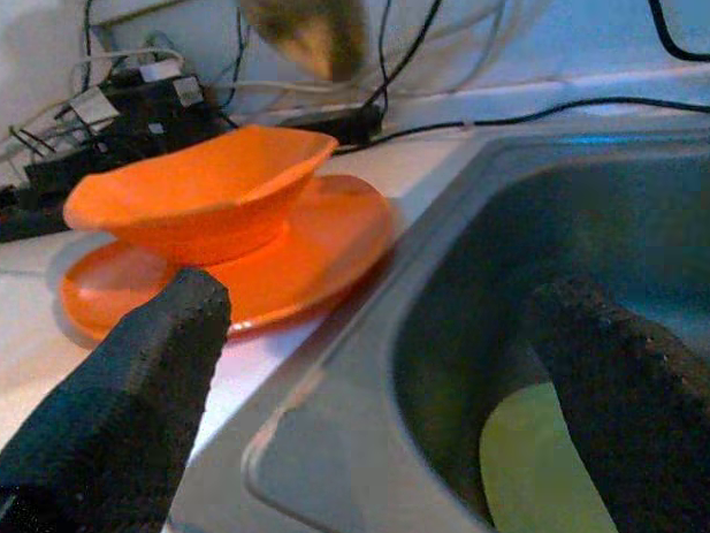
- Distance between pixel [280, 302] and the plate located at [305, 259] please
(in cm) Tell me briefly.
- My estimate is 5.5 centimeters.
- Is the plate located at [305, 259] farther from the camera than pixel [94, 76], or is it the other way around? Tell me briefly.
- Pixel [94, 76] is the farther one.
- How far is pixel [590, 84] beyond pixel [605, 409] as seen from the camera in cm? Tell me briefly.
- It's 36.1 centimeters farther away.
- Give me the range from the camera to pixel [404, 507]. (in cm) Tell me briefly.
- Somewhere near 14.9 centimeters.
